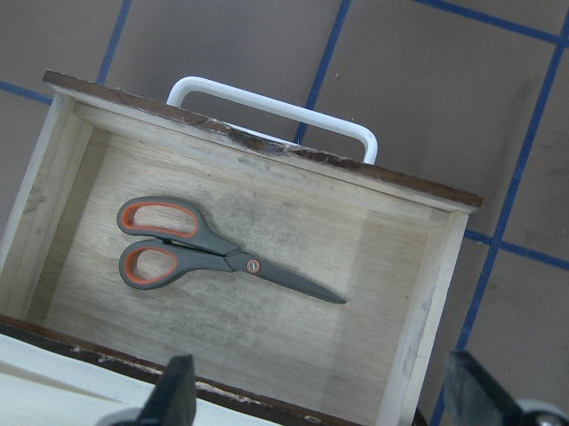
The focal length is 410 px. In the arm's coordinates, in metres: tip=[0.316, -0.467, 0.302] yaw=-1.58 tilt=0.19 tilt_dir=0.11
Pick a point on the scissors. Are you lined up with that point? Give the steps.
Scissors: at (204, 253)
Where the gripper would land: (308, 303)
Offset right in the picture ≈ -0.083 m
Offset up in the picture ≈ 0.043 m
Picture right, in the arm's axes = (cos(yaw), sin(yaw)) = (cos(-1.58), sin(-1.58)) = (-0.009, -1.000)
Picture up, in the arm's axes = (-sin(yaw), cos(yaw)) = (1.000, -0.009)
Move = offset right × picture right + offset up × picture up = -0.083 × (-0.009, -1.000) + 0.043 × (1.000, -0.009) = (0.044, 0.083) m
Target = tip + move = (0.316, -0.467) + (0.044, 0.083) = (0.360, -0.384) m
Length of the move = √(0.044² + 0.083²) = 0.094 m
Lined up (within 0.02 m)? 0.094 ≥ 0.02, so no
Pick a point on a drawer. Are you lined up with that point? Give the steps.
Drawer: at (267, 145)
Where the gripper would land: (308, 303)
Offset right in the picture ≈ -0.029 m
Offset up in the picture ≈ 0.122 m
Picture right, in the arm's axes = (cos(yaw), sin(yaw)) = (cos(-1.58), sin(-1.58)) = (-0.009, -1.000)
Picture up, in the arm's axes = (-sin(yaw), cos(yaw)) = (1.000, -0.009)
Move = offset right × picture right + offset up × picture up = -0.029 × (-0.009, -1.000) + 0.122 × (1.000, -0.009) = (0.122, 0.028) m
Target = tip + move = (0.316, -0.467) + (0.122, 0.028) = (0.438, -0.439) m
Length of the move = √(0.122² + 0.028²) = 0.125 m
Lined up (within 0.02 m)? 0.125 ≥ 0.02, so no
